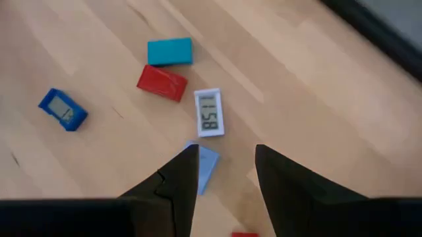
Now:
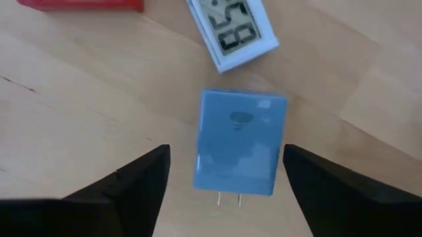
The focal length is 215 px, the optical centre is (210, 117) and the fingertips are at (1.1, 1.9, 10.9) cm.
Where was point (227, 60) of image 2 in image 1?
[202, 132]
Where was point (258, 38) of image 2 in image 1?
[216, 128]
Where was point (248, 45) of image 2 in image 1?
[212, 130]
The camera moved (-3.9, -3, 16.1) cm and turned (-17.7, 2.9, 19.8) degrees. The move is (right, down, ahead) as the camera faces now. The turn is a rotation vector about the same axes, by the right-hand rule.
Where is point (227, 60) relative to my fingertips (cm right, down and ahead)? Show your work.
Match in image 1: (202, 132)
Lens distortion: small
Corrected for the turn = (202, 132) rotated by (17.7, -2.9, -19.8) degrees = (185, 70)
Parallax in x = 185 - 227 = -42 px
Pixels from centre = 185 - 210 = -25 px
Depth = (focal length * move right - pixels from centre * move ahead) / parallax = (215 * (-3.9) - (-25) * 16.1) / (-42) = (-838.5 - (-402.5)) / (-42) = -436 / (-42) = 10.4 cm
Right of the camera = (x - centre x) * depth / focal length = (227 - 210) * 10.4 / 215 = 0.8 cm
Down from the camera = (y - centre y) * depth / focal length = (60 - 117) * 10.4 / 215 = -2.8 cm
From the fingertips = (right, down, depth) - fingertips = (0.8, -2.8, 10.4) - (1.1, 1.9, 10.9) = (-0.3, -4.7, -0.5) cm
Between the fingers? no
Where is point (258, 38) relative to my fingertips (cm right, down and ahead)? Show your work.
Match in image 1: (216, 128)
Lens distortion: small
Corrected for the turn = (216, 128) rotated by (17.7, -2.9, -19.8) degrees = (197, 61)
Parallax in x = 197 - 258 = -61 px
Pixels from centre = 197 - 210 = -13 px
Depth = (focal length * move right - pixels from centre * move ahead) / parallax = (215 * (-3.9) - (-13) * 16.1) / (-61) = (-838.5 - (-209.3)) / (-61) = -629.2 / (-61) = 10.3 cm
Right of the camera = (x - centre x) * depth / focal length = (258 - 210) * 10.3 / 215 = 2.3 cm
Down from the camera = (y - centre y) * depth / focal length = (38 - 117) * 10.3 / 215 = -3.8 cm
From the fingertips = (right, down, depth) - fingertips = (2.3, -3.8, 10.3) - (1.1, 1.9, 10.9) = (1.2, -5.7, -0.6) cm
Between the fingers? no
